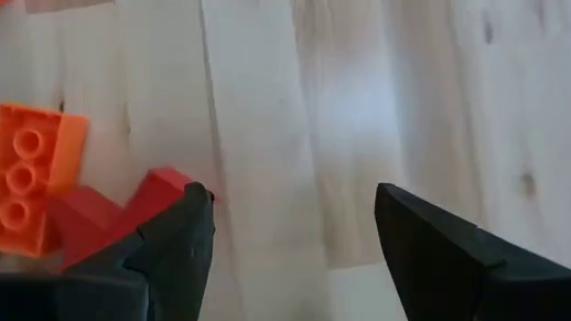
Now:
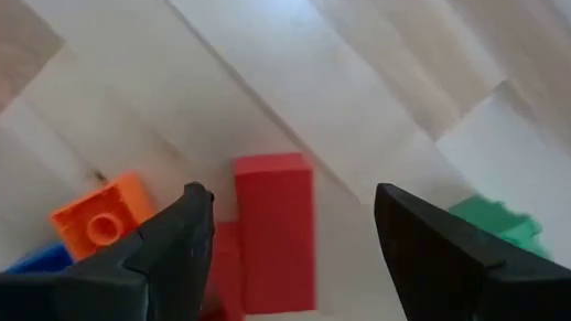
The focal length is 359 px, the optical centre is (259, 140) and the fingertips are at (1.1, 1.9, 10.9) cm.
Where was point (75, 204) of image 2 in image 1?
[22, 107]
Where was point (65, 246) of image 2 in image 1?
out of view
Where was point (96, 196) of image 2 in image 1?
[41, 114]
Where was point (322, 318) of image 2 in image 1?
out of view
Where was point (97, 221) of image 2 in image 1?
[29, 133]
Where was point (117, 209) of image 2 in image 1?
[50, 135]
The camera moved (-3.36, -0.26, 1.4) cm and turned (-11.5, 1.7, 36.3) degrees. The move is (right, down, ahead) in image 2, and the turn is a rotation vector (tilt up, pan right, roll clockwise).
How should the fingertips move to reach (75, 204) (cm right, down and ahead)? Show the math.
In image 1: (22, 107)
Lens distortion: small
With the camera's turn undone = (22, 107) rotated by (11.5, -1.7, -36.3) degrees = (13, 191)
Disparity in x = 13 - 75 = -62 px
Pixels from centre = 13 - 259 = -246 px
Depth = (focal length * move right - pixels from centre * move ahead) / disparity = (359 * (-3.36) - (-246) * 1.4) / (-62) = (-1206.24 - (-344.4)) / (-62) = -861.84 / (-62) = 13.9 cm
Right of the camera = (x - centre x) * depth / focal length = (75 - 259) * 13.9 / 359 = -7.1 cm
Down from the camera = (y - centre y) * depth / focal length = (204 - 140) * 13.9 / 359 = 2.5 cm
Offset = (right, down, depth) - fingertips = (-7.1, 2.5, 13.9) - (1.1, 1.9, 10.9) = (-8.2, 0.6, 3.0) cm
Between the fingers? no
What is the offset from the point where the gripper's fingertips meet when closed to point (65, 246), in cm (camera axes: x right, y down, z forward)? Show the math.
In image 1: out of view, so can't triangulate
Depth ≈ 14.5 cm
Right of the camera = (x - centre x) * depth / focal length = (65 - 259) * 14.5 / 359 = -7.8 cm
Down from the camera = (y - centre y) * depth / focal length = (246 - 140) * 14.5 / 359 = 4.3 cm
Offset = (right, down, depth) - fingertips = (-7.8, 4.3, 14.5) - (1.1, 1.9, 10.9) = (-8.9, 2.4, 3.6) cm
Between the fingers? no
